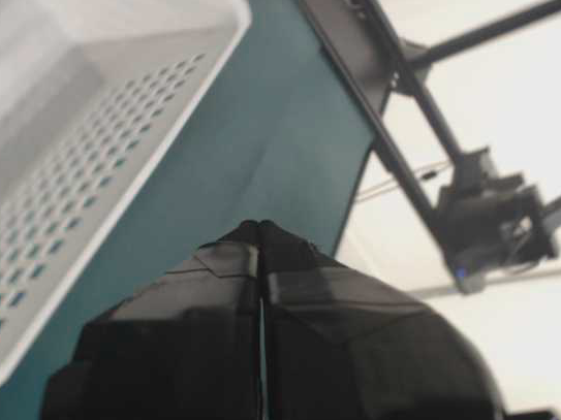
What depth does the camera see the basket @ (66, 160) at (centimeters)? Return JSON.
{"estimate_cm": 39.3}
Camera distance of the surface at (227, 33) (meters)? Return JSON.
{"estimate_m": 0.429}
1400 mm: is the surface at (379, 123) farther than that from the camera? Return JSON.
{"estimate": false}
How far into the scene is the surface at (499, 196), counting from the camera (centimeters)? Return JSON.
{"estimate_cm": 89.4}
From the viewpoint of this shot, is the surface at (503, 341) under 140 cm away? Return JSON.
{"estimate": false}
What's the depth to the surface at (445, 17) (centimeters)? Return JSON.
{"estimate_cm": 123.5}
